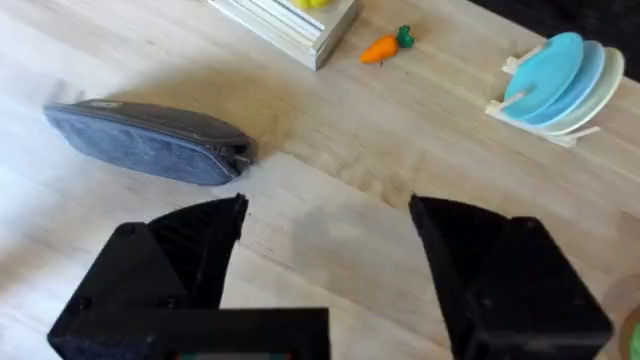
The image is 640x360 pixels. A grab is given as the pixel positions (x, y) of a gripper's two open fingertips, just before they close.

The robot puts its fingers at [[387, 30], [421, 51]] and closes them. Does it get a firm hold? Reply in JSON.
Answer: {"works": true}

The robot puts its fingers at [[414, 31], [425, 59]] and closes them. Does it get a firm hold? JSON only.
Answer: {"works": false, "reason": "slips"}

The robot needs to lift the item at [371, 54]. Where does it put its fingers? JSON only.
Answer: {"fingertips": [[376, 36], [392, 65]]}

